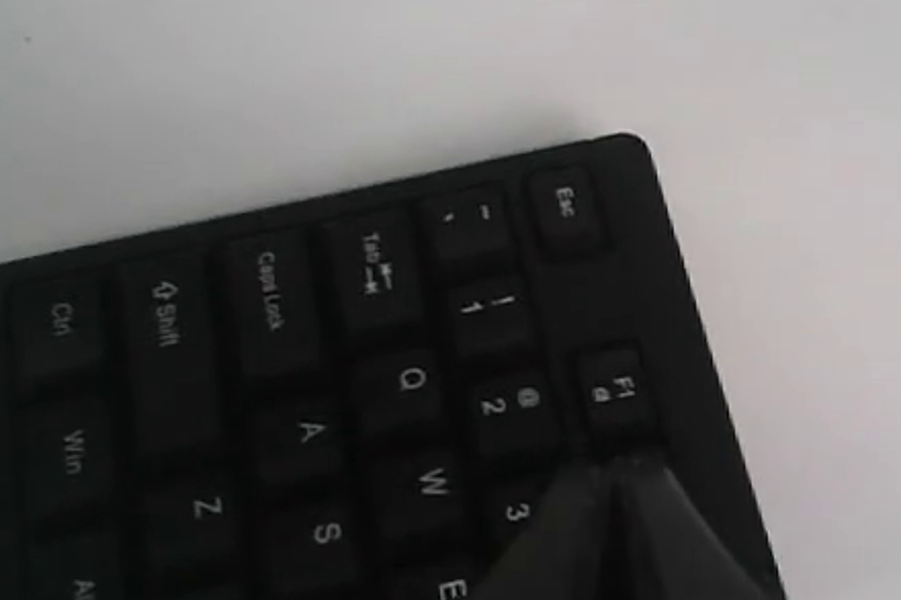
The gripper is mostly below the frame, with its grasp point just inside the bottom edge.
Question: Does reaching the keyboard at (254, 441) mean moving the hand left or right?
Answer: Left

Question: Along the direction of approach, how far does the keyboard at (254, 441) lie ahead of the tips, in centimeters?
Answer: 5.7 centimeters

